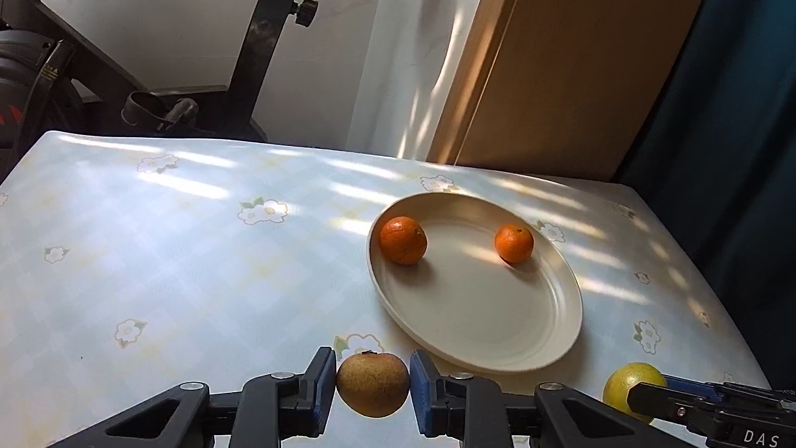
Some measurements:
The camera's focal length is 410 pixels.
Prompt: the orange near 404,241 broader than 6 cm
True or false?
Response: False.

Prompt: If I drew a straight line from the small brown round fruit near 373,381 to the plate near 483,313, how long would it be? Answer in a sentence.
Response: I get 21.2 cm.

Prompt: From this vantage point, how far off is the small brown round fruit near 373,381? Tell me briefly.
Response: Maybe 14.3 cm.

